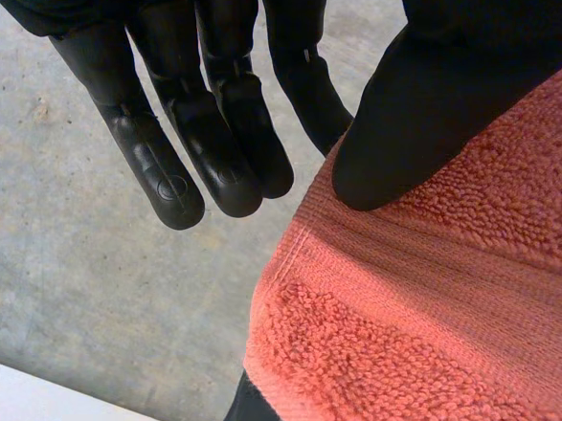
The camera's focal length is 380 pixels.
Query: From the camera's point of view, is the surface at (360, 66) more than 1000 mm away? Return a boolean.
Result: False
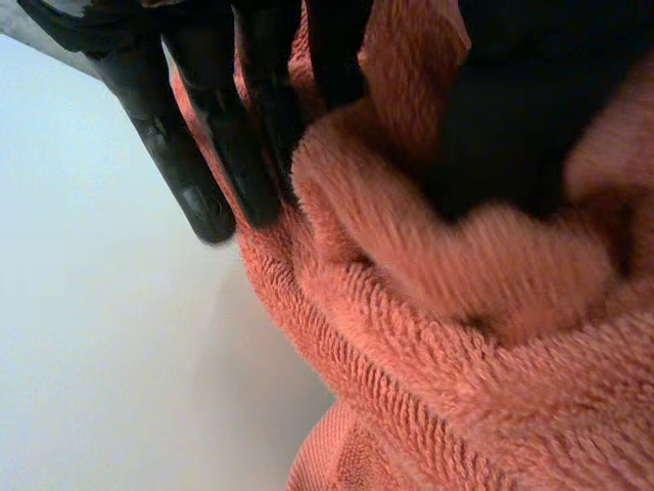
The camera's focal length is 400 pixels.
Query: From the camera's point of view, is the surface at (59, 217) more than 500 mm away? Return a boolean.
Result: False
